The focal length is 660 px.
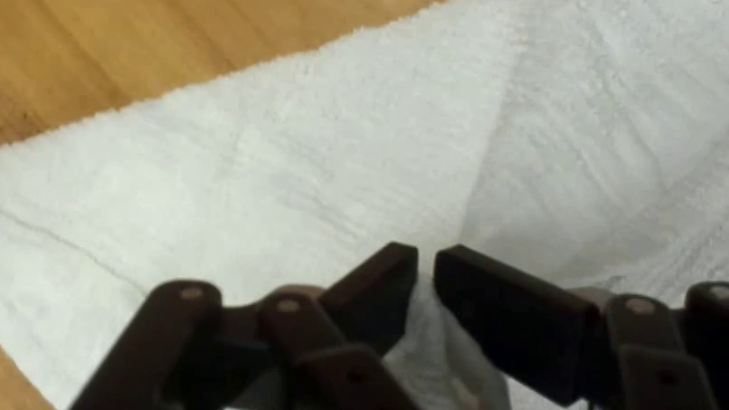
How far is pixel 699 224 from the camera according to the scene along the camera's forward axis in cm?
19.4

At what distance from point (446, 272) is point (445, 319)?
1.1 cm

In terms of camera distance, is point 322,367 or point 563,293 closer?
point 322,367

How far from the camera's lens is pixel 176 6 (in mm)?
294

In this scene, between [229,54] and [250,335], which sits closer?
[250,335]

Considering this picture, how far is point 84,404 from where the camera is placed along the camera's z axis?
3.60 inches

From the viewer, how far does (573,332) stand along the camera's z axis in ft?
0.406

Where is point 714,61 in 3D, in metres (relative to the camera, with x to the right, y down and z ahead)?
(0.097, -0.040, 0.194)

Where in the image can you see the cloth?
[261,176]

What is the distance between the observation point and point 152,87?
29.8 centimetres

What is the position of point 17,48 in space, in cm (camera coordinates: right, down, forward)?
(-17.4, -7.9, 31.5)

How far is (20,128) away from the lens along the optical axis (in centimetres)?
31.6

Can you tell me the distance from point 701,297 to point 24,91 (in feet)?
1.002

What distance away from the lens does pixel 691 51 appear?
19.5 cm

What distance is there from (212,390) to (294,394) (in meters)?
0.014

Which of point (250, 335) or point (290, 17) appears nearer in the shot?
point (250, 335)

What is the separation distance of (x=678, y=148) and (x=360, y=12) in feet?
0.444

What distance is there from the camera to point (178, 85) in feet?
0.966
